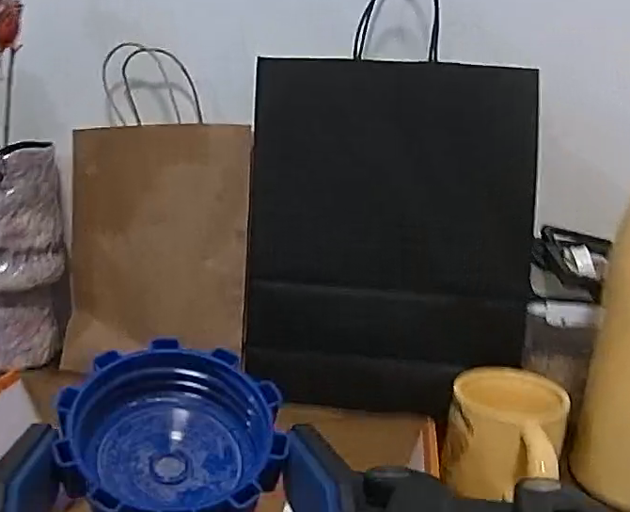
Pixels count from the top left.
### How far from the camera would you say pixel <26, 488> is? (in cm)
10.3 cm

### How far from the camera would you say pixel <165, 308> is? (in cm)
69.0 cm

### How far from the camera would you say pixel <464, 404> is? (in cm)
51.3 cm

